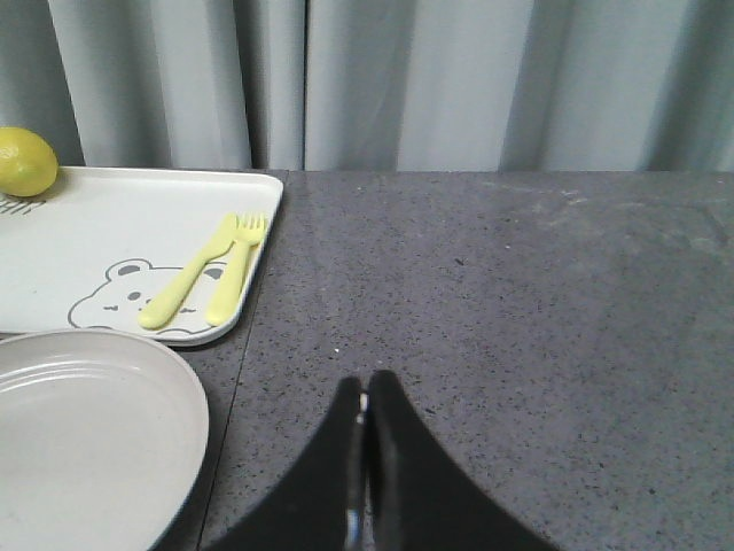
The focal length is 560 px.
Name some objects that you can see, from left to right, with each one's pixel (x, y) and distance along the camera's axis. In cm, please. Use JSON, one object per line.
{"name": "yellow fruit", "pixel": [29, 165], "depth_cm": 53.9}
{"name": "white tray", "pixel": [90, 250], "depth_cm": 49.1}
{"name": "white plate", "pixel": [103, 433], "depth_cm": 33.0}
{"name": "yellow knife", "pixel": [166, 303], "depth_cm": 42.3}
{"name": "gray curtain", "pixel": [203, 84], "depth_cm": 60.3}
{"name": "yellow fork", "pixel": [251, 231], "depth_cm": 51.0}

